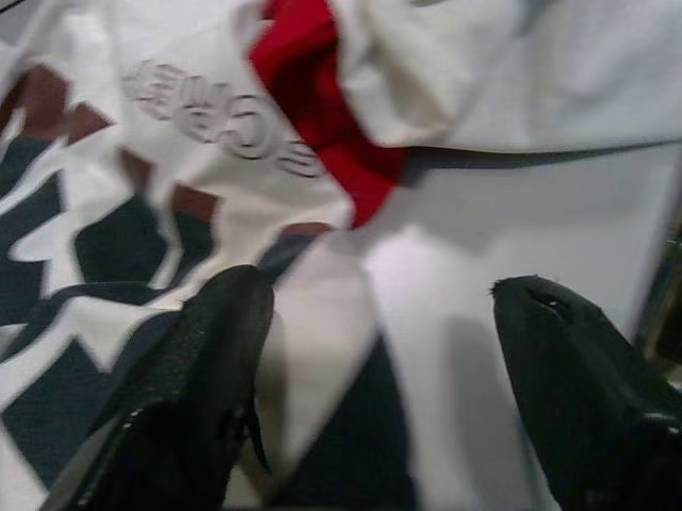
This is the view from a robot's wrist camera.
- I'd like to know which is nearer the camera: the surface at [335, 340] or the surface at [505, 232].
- the surface at [335, 340]
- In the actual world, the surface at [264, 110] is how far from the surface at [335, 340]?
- 7.6 centimeters
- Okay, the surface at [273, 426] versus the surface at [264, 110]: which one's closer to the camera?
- the surface at [273, 426]
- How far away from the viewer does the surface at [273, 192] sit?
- 14.5 centimeters
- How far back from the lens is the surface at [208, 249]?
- 15.0 centimeters
